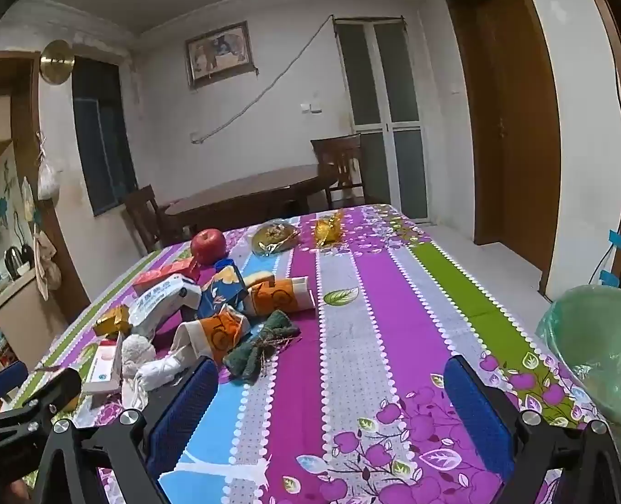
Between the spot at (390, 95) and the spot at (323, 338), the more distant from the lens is the spot at (390, 95).
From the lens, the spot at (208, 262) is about 1.8 feet away.
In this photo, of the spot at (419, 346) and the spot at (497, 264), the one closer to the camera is the spot at (419, 346).
